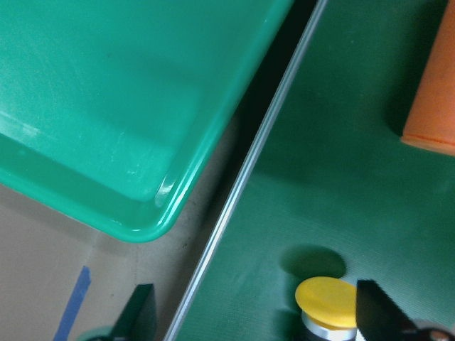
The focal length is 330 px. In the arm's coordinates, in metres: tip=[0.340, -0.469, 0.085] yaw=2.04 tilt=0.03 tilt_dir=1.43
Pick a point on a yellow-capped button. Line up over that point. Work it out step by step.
Yellow-capped button: pixel (325, 298)
Where the gripper would land: (244, 246)
Error right in the picture ≈ 0.045 m
Error up in the picture ≈ -0.022 m
Picture right, in the arm's axes = (cos(yaw), sin(yaw)) = (cos(2.04), sin(2.04)) = (-0.452, 0.892)
Picture up, in the arm's axes = (-sin(yaw), cos(yaw)) = (-0.892, -0.452)
Move = error right · picture right + error up · picture up = 0.045 · (-0.452, 0.892) + (-0.022) · (-0.892, -0.452) = (-0.001, 0.050) m
Target = tip + move = (0.340, -0.469) + (-0.001, 0.050) = (0.339, -0.419) m
Length of the move = √((-0.001)² + 0.050²) = 0.050 m
Lined up already (within 0.02 m)? 0.050 ≥ 0.02, so no
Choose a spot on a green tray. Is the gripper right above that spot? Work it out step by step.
Green tray: pixel (122, 91)
Where the gripper would land: (244, 246)
Error right in the picture ≈ -0.079 m
Error up in the picture ≈ 0.104 m
Picture right, in the arm's axes = (cos(yaw), sin(yaw)) = (cos(2.04), sin(2.04)) = (-0.452, 0.892)
Picture up, in the arm's axes = (-sin(yaw), cos(yaw)) = (-0.892, -0.452)
Move = error right · picture right + error up · picture up = -0.079 · (-0.452, 0.892) + 0.104 · (-0.892, -0.452) = (-0.057, -0.117) m
Target = tip + move = (0.340, -0.469) + (-0.057, -0.117) = (0.283, -0.586) m
Length of the move = √((-0.057)² + (-0.117)²) = 0.130 m
Lined up (within 0.02 m)? 0.130 ≥ 0.02, so no
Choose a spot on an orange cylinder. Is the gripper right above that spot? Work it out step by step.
Orange cylinder: pixel (430, 123)
Where the gripper would land: (244, 246)
Error right in the picture ≈ 0.097 m
Error up in the picture ≈ 0.078 m
Picture right, in the arm's axes = (cos(yaw), sin(yaw)) = (cos(2.04), sin(2.04)) = (-0.452, 0.892)
Picture up, in the arm's axes = (-sin(yaw), cos(yaw)) = (-0.892, -0.452)
Move = error right · picture right + error up · picture up = 0.097 · (-0.452, 0.892) + 0.078 · (-0.892, -0.452) = (-0.113, 0.051) m
Target = tip + move = (0.340, -0.469) + (-0.113, 0.051) = (0.227, -0.418) m
Length of the move = √((-0.113)² + 0.051²) = 0.124 m
Lined up (within 0.02 m)? 0.124 ≥ 0.02, so no
